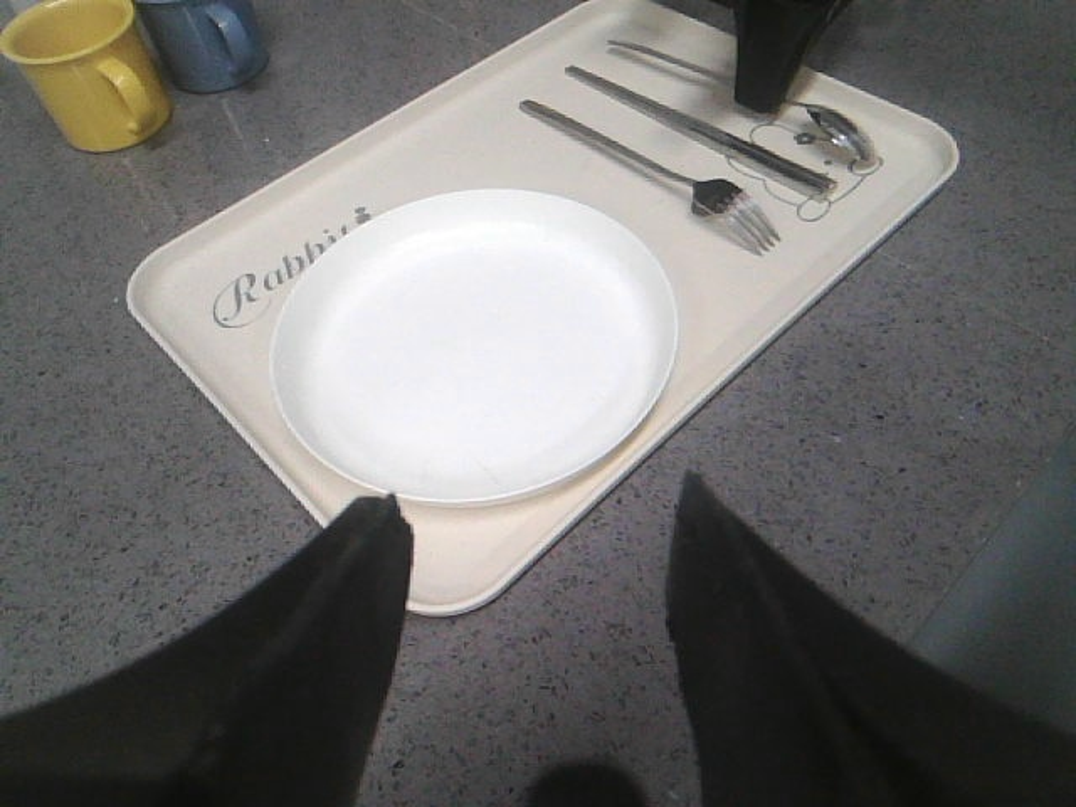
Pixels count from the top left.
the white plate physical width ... 180 millimeters
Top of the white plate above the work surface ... 20 millimeters
